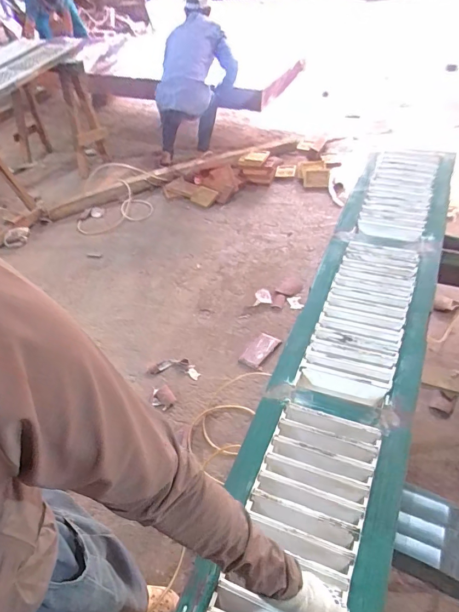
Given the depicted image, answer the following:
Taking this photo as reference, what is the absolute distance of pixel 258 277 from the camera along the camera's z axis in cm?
225.3

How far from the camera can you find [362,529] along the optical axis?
551 mm

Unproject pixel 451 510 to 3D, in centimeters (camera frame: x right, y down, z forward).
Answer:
(37.5, 35.2, 60.8)

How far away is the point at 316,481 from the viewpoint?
60.8 centimetres

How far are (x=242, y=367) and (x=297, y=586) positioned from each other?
137.8cm

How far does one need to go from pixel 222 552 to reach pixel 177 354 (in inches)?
57.52

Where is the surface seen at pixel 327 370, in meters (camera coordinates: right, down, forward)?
(0.201, 0.149, 0.807)

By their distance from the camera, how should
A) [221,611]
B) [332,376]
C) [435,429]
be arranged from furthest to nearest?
[435,429], [332,376], [221,611]

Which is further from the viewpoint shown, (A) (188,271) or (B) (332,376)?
(A) (188,271)

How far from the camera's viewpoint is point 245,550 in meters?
0.351

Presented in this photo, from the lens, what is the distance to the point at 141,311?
2134 mm

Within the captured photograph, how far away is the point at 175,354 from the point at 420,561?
138.4 centimetres

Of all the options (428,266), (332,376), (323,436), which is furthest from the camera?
(428,266)

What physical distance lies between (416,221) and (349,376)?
623 mm

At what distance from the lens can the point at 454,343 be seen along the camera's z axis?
6.064ft

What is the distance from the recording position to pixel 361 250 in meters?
1.131

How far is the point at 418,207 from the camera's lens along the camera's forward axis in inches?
50.83

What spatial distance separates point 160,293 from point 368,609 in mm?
1898

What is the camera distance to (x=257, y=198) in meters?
2.917

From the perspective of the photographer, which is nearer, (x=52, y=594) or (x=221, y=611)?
(x=52, y=594)

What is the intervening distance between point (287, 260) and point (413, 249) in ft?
4.254

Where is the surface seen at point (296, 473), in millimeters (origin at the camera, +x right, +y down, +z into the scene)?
(117, 296, 619)

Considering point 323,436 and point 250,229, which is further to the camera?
point 250,229
